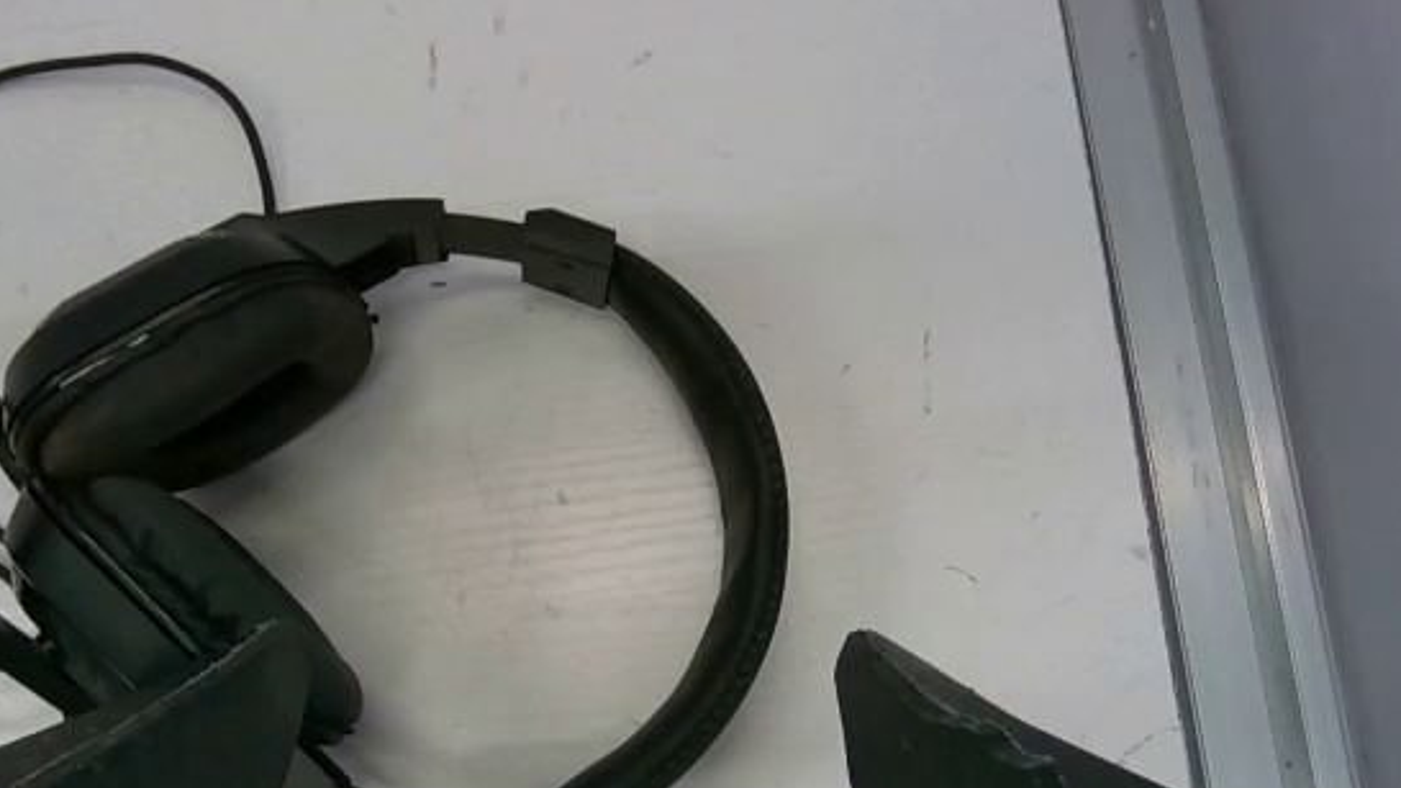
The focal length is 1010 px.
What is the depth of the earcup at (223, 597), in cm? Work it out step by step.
Real span ≈ 2.1 cm
Edge pixels: (187, 633), (258, 563)
Span in the image = √((258 − 187)² + (633 − 563)²) = 100 px
Distance from the camera = focal length × real span ÷ span in the image = 1010 × 2.1 ÷ 100 = 21.2 cm
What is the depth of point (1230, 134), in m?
0.310
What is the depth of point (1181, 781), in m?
0.266
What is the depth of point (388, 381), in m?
0.293
